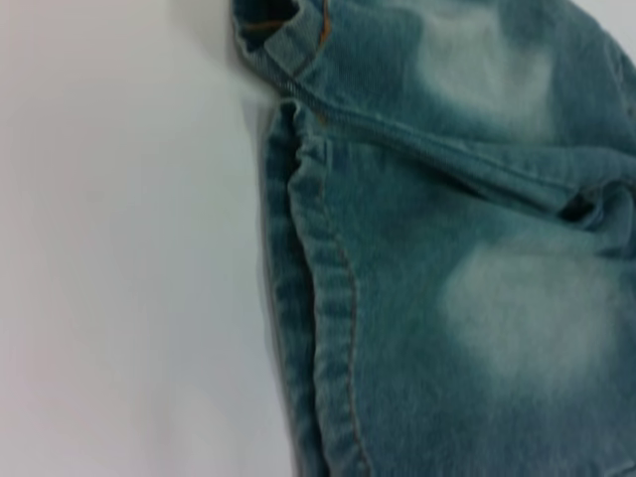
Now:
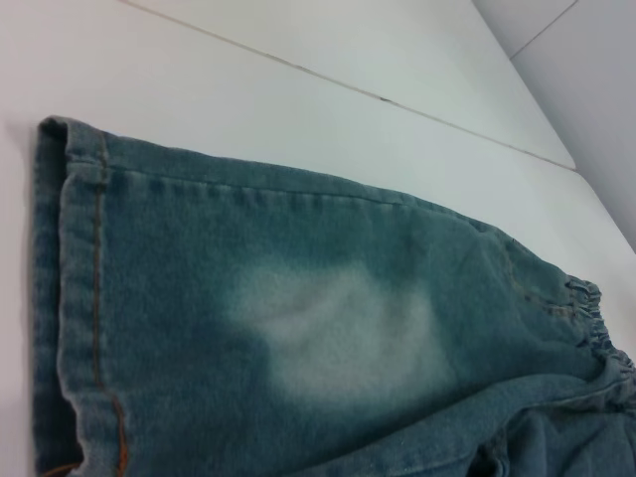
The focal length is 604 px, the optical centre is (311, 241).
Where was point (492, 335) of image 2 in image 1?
[599, 120]
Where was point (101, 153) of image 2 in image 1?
out of view
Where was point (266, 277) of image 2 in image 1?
out of view
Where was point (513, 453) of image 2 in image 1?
[606, 208]
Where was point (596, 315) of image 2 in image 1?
out of view
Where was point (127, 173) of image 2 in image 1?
out of view
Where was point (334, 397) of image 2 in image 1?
[462, 108]
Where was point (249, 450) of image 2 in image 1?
[396, 110]
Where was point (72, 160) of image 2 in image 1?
out of view
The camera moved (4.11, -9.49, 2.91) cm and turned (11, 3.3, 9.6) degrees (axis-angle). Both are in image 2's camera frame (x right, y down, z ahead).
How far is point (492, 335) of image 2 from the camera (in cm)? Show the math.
Match in image 1: (599, 120)
Lens distortion: small
Without the rotation = (599, 120) rotated by (-11, -3.3, -9.6) degrees = (537, 198)
Shift in y = 198 - 335 = -137 px
Pixels from centre = 198 - 241 = -43 px
Depth = (focal length * move down - pixels from centre * move ahead) / shift = (604 * (-9.49) - (-43) * 2.91) / (-137) = (-5731.96 - (-125.13)) / (-137) = -5606.83 / (-137) = 40.9 cm
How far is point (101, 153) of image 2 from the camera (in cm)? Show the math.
Match in image 1: out of view, so can't triangulate
Depth by eye: about 27.4 cm
